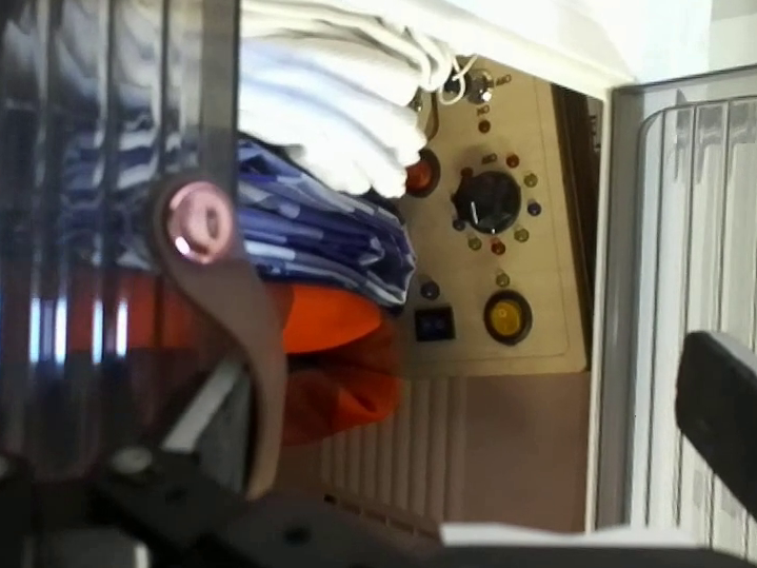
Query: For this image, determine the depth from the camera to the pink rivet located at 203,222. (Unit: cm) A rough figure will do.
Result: It's about 17 centimeters away.
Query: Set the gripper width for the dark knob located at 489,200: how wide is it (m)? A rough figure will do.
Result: The dark knob located at 489,200: about 0.03 meters.
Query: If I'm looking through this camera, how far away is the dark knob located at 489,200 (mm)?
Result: I'd estimate 341 millimeters.
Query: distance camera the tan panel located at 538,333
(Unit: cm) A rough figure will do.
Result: About 33 centimeters from the camera.
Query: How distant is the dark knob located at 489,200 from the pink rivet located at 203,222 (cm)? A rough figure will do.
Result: approx 20 centimeters
